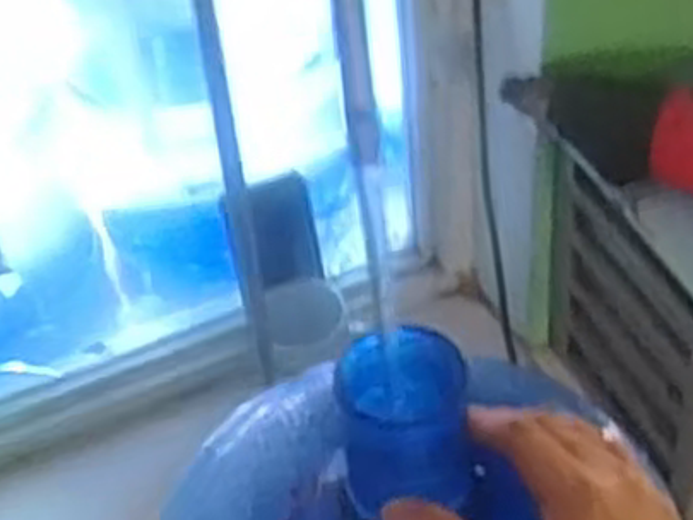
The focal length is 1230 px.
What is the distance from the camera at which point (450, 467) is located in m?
0.507

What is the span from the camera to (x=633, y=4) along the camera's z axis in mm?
937

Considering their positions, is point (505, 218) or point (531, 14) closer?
point (531, 14)

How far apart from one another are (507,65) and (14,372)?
1.614 ft

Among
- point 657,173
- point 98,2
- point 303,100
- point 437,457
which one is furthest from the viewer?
point 303,100

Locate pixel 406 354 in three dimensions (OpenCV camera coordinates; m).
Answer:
(0.024, 0.038, 0.492)

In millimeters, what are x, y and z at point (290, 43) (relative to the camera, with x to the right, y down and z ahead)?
(-50, -191, 1092)

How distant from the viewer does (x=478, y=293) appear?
3.799 ft

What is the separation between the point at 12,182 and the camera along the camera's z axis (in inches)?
41.57

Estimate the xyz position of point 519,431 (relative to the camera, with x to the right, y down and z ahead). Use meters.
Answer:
(0.072, 0.072, 0.514)

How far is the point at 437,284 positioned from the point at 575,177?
0.923ft

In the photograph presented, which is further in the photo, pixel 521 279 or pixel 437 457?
pixel 521 279

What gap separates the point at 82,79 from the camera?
38.10 inches

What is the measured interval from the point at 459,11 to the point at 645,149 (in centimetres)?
20.7

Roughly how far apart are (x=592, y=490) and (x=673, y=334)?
39.5cm

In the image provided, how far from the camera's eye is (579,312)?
101.5cm

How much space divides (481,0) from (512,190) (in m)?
0.154

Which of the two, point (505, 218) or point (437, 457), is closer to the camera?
point (437, 457)

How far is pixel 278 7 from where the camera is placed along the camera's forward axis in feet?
3.539

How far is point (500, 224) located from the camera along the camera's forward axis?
0.994 metres

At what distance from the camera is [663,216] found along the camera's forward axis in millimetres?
807

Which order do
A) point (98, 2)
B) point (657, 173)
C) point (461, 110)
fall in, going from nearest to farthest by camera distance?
point (657, 173)
point (98, 2)
point (461, 110)

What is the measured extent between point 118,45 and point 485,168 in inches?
11.83
